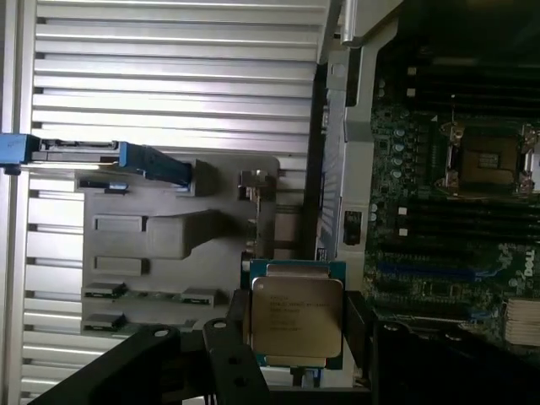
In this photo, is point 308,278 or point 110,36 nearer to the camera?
point 308,278

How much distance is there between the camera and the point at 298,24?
1.168 feet

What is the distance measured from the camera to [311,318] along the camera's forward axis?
0.138 meters

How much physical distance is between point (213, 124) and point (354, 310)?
291 mm

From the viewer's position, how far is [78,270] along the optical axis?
14.99 inches

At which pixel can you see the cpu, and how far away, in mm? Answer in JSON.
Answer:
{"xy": [295, 313], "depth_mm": 138}

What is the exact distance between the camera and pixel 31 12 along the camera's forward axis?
37.9 centimetres

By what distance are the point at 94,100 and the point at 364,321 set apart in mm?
386

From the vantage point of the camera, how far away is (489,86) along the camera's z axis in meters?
0.329

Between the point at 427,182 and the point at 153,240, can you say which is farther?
the point at 427,182

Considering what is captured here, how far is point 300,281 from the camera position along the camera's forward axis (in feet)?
0.457

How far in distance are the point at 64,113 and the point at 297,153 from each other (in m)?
0.272

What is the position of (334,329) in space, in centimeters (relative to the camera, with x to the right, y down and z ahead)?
(2.7, 5.1, 13.7)

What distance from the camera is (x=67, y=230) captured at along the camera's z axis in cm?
38.3

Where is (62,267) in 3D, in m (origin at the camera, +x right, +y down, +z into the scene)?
(-0.240, 0.071, 0.383)

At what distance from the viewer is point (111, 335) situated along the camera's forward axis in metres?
0.354

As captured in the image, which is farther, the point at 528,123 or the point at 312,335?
the point at 528,123
